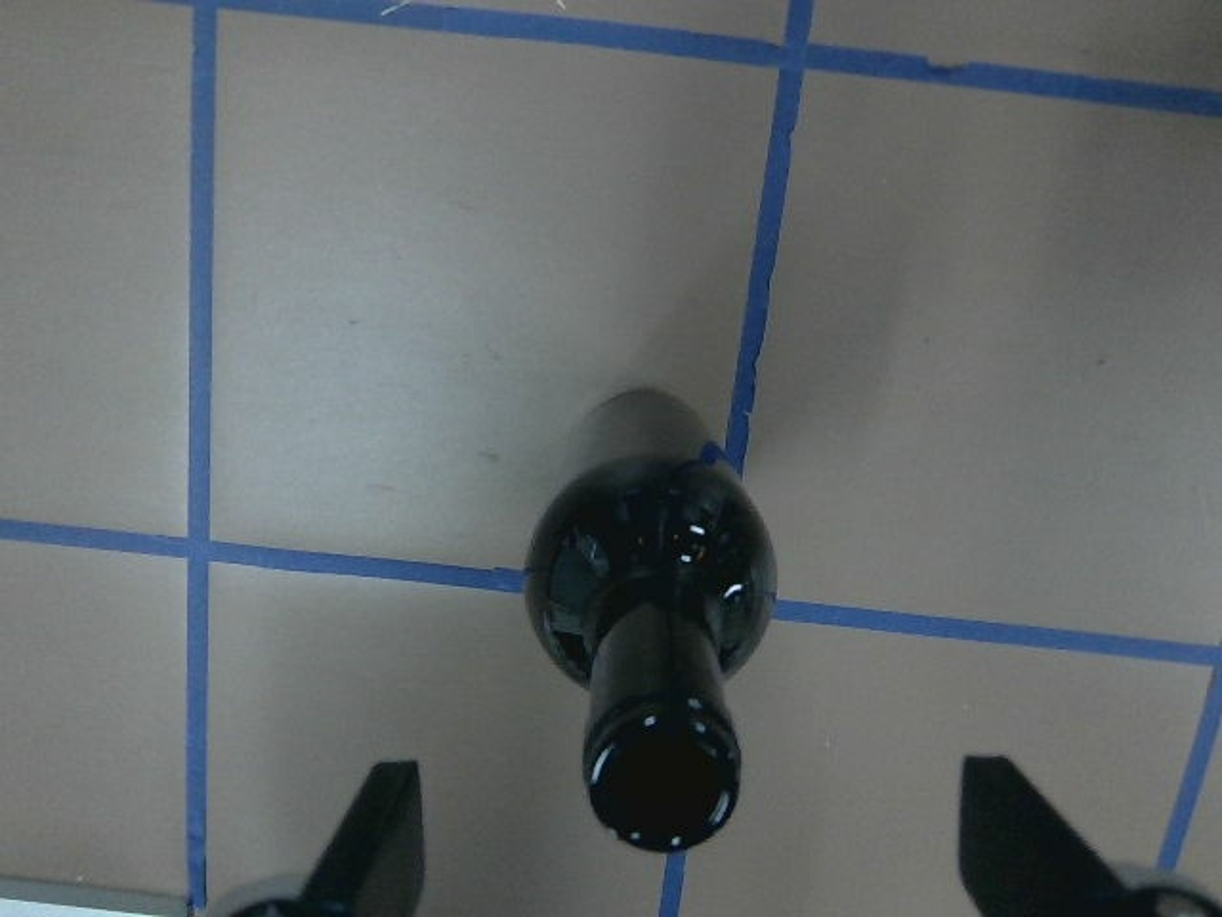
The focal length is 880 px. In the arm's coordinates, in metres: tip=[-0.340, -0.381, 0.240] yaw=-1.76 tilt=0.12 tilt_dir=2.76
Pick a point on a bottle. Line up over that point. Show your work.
Bottle: at (652, 572)
Spot straight below the gripper: (684, 778)
Gap right in the image: about -0.004 m
Gap up in the image: about 0.017 m
Image right, in the arm's axes = (cos(yaw), sin(yaw)) = (cos(-1.76), sin(-1.76)) = (-0.188, -0.982)
Image up, in the arm's axes = (-sin(yaw), cos(yaw)) = (0.982, -0.188)
Move = gap right * image right + gap up * image up = -0.004 * (-0.188, -0.982) + 0.017 * (0.982, -0.188) = (0.017, 0.001) m
Goal = tip + move = (-0.340, -0.381) + (0.017, 0.001) = (-0.323, -0.380) m
Distance to move = sqrt(0.017^2 + 0.001^2) = 0.017 m
Lined up to begin with (within 0.02 m)? 0.017 < 0.02, so yes
